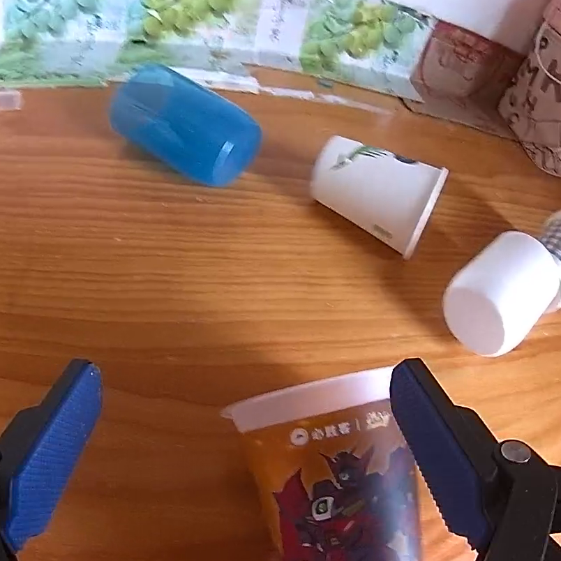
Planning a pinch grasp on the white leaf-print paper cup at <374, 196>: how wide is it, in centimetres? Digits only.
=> 5.7
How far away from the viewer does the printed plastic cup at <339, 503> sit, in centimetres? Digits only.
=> 13.1
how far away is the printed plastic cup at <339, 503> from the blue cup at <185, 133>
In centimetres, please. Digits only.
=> 24.5
